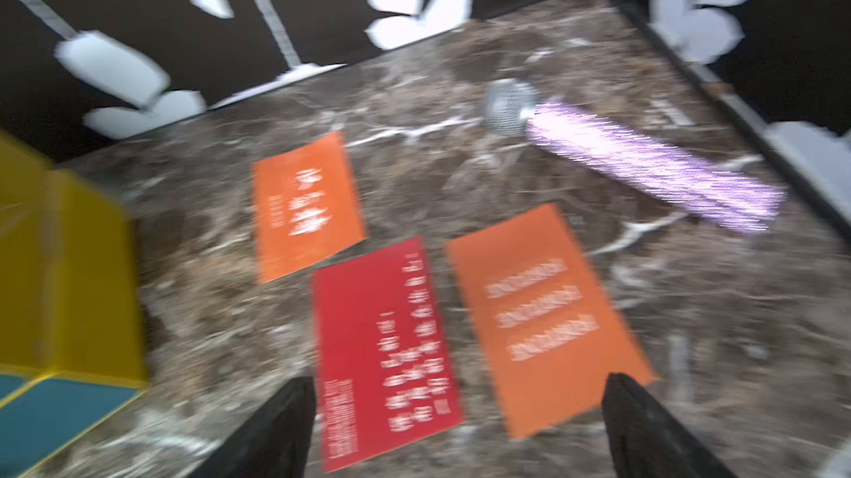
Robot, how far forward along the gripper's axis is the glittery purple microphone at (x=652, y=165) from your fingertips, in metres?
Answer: ~0.198 metres
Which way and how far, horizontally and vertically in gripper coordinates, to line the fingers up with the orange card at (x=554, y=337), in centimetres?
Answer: 7.3 centimetres right, 10.7 centimetres down
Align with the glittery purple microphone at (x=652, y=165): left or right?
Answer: right
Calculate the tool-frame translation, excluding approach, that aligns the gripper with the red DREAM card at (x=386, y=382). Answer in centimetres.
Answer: 5.0 centimetres left, 13.5 centimetres down
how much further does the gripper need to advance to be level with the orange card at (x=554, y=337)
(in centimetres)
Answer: ~11.7 centimetres
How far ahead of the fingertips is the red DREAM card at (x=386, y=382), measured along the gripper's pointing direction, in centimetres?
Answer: ~10.3 centimetres
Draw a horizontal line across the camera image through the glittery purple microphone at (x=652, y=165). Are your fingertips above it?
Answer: no
